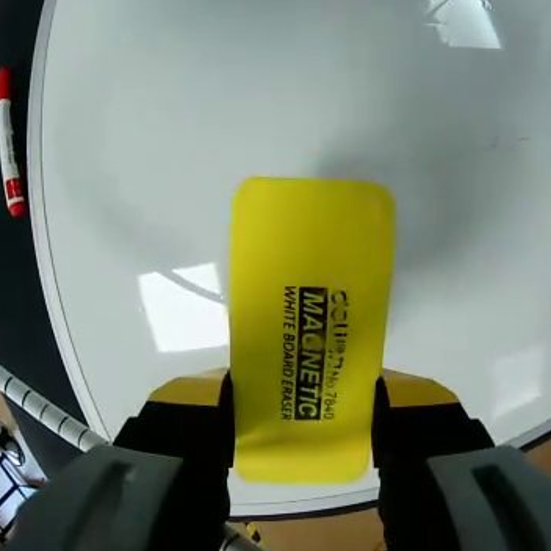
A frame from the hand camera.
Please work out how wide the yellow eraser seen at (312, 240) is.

4.7 cm

